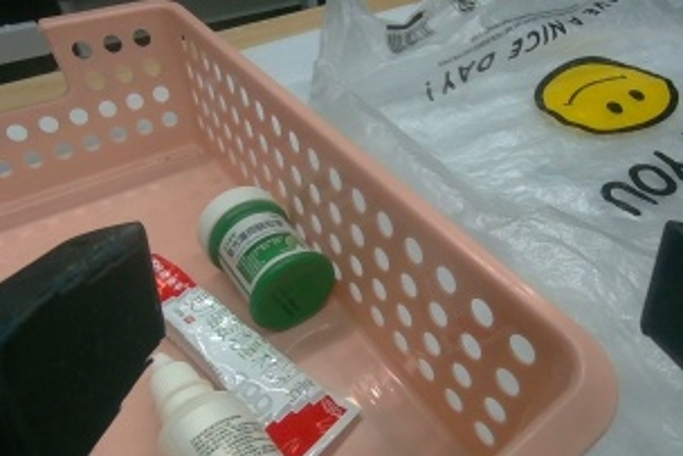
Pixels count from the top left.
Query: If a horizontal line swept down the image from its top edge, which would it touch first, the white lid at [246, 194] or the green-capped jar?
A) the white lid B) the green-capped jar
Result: A)
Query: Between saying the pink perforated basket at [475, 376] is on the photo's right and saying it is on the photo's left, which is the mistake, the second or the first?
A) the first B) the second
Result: B)
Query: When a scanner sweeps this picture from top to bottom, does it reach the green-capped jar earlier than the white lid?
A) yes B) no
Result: B)
